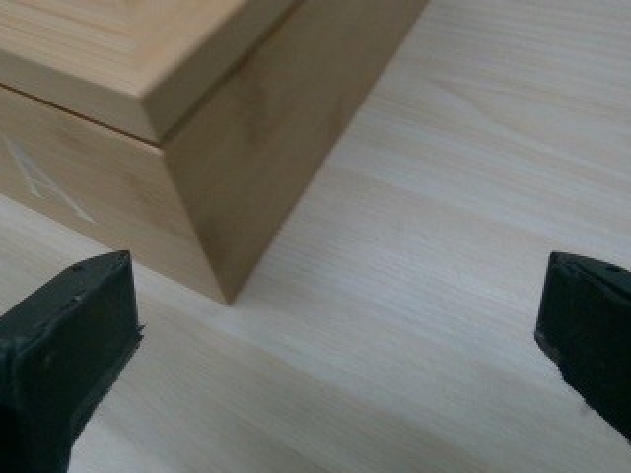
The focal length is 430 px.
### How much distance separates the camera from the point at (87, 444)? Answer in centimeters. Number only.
12.2

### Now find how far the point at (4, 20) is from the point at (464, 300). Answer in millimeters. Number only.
146

